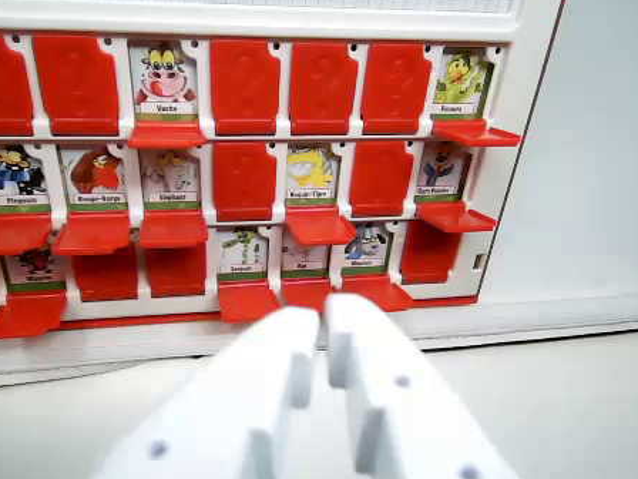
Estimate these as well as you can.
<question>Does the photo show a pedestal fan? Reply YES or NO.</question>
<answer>NO</answer>
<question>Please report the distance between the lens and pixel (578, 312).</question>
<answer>Pixel (578, 312) appears at a camera distance of 306 millimeters.</answer>
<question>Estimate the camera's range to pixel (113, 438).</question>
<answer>Along the camera's viewing axis, pixel (113, 438) is 229 millimeters out.</answer>
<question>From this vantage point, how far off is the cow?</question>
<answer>The cow has a depth from the camera of 192 millimeters.</answer>
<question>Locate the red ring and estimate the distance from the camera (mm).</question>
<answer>No red ring in view, so I can't say.</answer>
